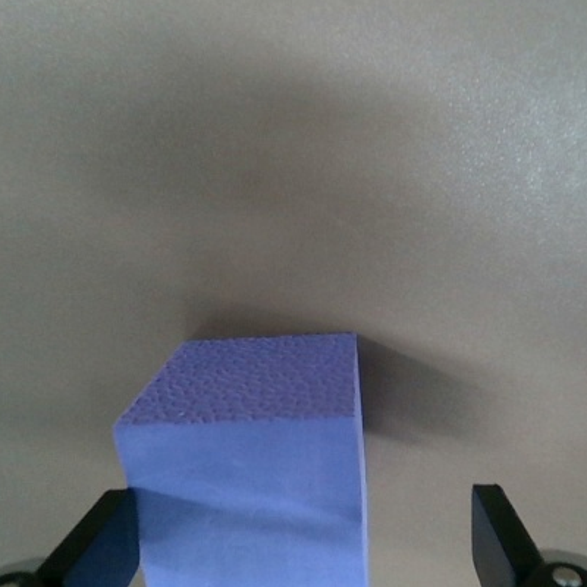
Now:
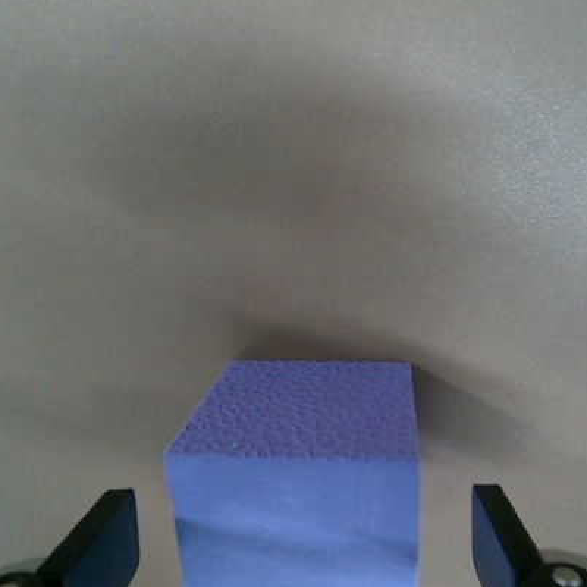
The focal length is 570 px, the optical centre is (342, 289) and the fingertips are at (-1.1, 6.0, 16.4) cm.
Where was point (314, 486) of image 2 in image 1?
[258, 446]
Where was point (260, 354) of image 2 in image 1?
[212, 334]
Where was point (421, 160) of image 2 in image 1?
[353, 137]
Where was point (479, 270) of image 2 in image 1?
[415, 240]
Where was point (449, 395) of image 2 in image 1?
[395, 361]
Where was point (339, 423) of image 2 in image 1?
[282, 389]
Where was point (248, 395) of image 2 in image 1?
[198, 370]
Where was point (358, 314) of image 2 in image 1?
[305, 290]
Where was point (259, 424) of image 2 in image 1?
[206, 395]
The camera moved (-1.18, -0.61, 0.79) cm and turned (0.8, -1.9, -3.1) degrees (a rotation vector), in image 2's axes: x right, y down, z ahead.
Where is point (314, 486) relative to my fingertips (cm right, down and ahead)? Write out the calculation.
In image 1: (258, 446)
Lens distortion: small
With the camera's turn undone = (258, 446) rotated by (-0.8, 1.9, 3.1) degrees = (268, 450)
Shift in x = 268 - 314 = -46 px
Pixels from centre = 268 - 342 = -74 px
Depth = (focal length · move right - pixels from centre · move ahead) / shift = (570 · (-1.18) - (-74) · 0.79) / (-46) = (-672.6 - (-58.46)) / (-46) = -614.14 / (-46) = 13.4 cm
Right of the camera = (x - centre x) · depth / focal length = (314 - 342) · 13.4 / 570 = -0.7 cm
Down from the camera = (y - centre y) · depth / focal length = (486 - 289) · 13.4 / 570 = 4.6 cm
Offset = (right, down, depth) - fingertips = (-0.7, 4.6, 13.4) - (-1.1, 6.0, 16.4) = (0.4, -1.4, -3.0) cm
Between the fingers? maybe
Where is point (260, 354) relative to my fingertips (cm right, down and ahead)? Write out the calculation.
In image 1: (212, 334)
Lens distortion: small
With the camera's turn undone = (212, 334) rotated by (-0.8, 1.9, 3.1) degrees = (229, 335)
Shift in x = 229 - 260 = -31 px
Pixels from centre = 229 - 342 = -113 px
Depth = (focal length · move right - pixels from centre · move ahead) / shift = (570 · (-1.18) - (-113) · 0.79) / (-31) = (-672.6 - (-89.27)) / (-31) = -583.33 / (-31) = 18.8 cm
Right of the camera = (x - centre x) · depth / focal length = (260 - 342) · 18.8 / 570 = -2.7 cm
Down from the camera = (y - centre y) · depth / focal length = (354 - 289) · 18.8 / 570 = 2.1 cm
Offset = (right, down, depth) - fingertips = (-2.7, 2.1, 18.8) - (-1.1, 6.0, 16.4) = (-1.6, -3.9, 2.4) cm
Between the fingers? no
